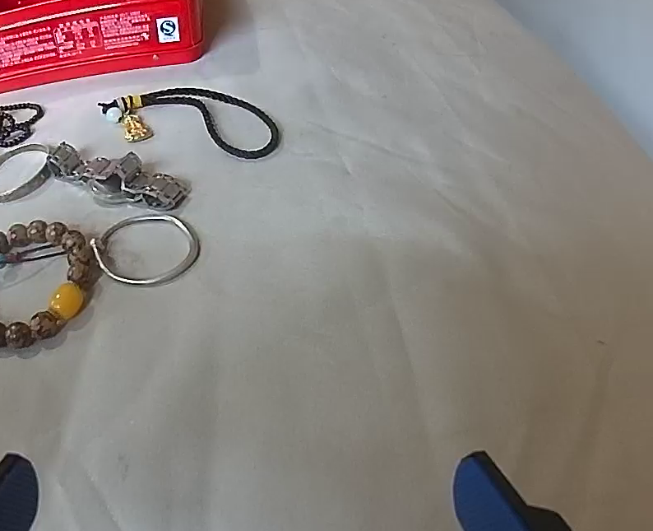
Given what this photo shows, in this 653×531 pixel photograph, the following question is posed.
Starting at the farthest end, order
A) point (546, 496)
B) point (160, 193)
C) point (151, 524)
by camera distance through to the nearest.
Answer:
point (160, 193)
point (546, 496)
point (151, 524)

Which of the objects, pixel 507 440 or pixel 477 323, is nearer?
pixel 507 440

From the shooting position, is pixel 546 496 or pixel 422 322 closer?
pixel 546 496

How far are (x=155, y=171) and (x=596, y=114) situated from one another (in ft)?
1.177

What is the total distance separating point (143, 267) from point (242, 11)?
1.039 ft

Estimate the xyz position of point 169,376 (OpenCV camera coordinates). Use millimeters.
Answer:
(-59, 42, 181)

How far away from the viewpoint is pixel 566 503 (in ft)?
0.539

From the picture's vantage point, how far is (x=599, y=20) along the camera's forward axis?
0.994 meters

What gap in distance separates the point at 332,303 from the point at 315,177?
83 millimetres

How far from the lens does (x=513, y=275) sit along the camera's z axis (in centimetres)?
23.8

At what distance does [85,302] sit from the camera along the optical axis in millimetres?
199

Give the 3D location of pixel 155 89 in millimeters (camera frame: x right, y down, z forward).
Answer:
(-113, -124, 320)

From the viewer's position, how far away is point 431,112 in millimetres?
331

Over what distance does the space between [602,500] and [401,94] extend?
0.919ft

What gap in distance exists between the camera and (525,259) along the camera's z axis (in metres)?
0.246

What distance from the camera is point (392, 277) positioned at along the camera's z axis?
0.744ft

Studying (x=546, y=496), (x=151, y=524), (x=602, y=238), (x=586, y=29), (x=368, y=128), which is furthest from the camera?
(x=586, y=29)

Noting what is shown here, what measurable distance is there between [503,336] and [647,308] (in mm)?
104

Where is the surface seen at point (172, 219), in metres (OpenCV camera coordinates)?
(-0.074, -0.023, 0.237)

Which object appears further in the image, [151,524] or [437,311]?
[437,311]

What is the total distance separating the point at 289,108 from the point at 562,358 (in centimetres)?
21.7

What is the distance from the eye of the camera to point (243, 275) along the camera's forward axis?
219 millimetres

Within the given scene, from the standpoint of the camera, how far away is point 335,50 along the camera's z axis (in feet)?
1.248
